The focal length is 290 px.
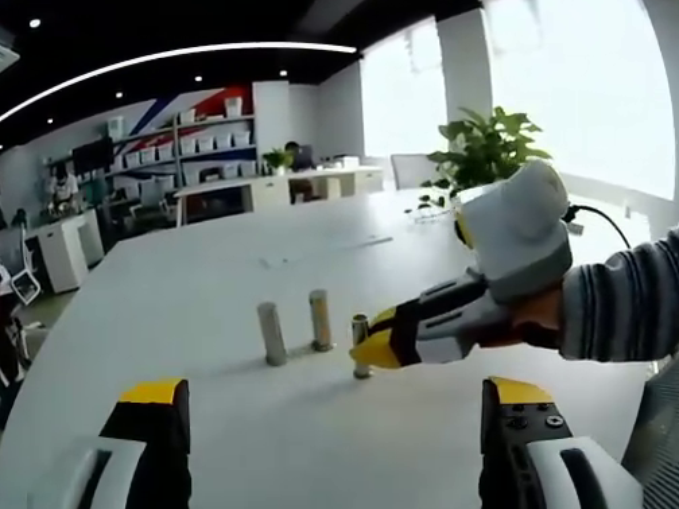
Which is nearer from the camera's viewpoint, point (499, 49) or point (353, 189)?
point (499, 49)

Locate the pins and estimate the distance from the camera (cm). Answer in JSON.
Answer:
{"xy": [274, 331], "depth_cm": 26.1}

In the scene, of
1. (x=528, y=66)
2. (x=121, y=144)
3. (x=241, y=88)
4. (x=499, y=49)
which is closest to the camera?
(x=528, y=66)

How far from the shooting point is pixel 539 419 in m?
0.064

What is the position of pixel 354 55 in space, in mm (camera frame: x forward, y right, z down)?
(3926, 291, -3293)

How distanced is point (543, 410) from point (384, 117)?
14.085 ft

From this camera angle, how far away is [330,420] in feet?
0.670

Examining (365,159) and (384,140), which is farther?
(365,159)

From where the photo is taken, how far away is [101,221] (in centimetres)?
355.1

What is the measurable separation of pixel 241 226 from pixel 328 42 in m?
4.407

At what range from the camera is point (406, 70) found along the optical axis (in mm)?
3178

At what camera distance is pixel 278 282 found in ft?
1.514

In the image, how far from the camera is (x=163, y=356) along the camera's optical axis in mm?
275

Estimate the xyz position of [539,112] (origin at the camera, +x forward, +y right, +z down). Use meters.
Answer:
(1.872, 1.807, -1.274)

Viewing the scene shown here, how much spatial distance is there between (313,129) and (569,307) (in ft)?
19.006

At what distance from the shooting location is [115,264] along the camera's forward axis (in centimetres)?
59.2

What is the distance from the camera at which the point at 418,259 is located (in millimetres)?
523

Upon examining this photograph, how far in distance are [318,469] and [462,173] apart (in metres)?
0.832
